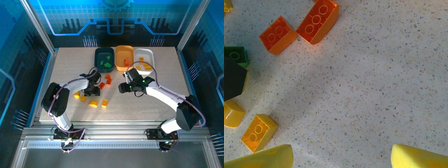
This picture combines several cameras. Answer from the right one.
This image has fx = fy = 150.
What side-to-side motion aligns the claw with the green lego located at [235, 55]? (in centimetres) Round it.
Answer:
Left 17 cm
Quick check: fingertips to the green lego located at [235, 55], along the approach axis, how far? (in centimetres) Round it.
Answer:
18 cm
